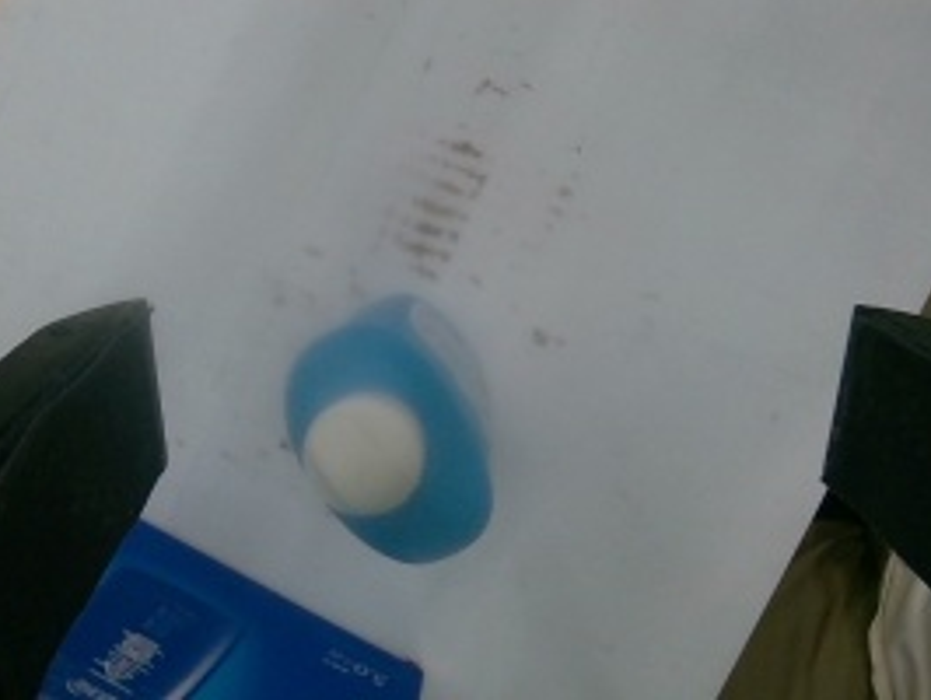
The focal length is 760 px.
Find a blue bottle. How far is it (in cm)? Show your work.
Position in the image: (383, 383)
Edge pixels: (340, 328), (465, 543)
Apparent span = √((465 − 340)² + (543 − 328)²) = 249 px
Actual span ≈ 8.0 cm
Distance from the camera = focal length × actual span / apparent span = 760 × 8.0 / 249 = 24.4 cm
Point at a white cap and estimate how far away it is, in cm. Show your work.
Position in the image: (362, 442)
Edge pixels: (306, 455), (425, 455)
Apparent span = 425 − 306 = 119 px
Actual span ≈ 3.2 cm
Distance from the camera = focal length × actual span / apparent span = 760 × 3.2 / 119 = 20.4 cm
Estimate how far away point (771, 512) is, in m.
0.39
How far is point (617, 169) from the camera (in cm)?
38.5
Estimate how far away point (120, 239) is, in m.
0.41
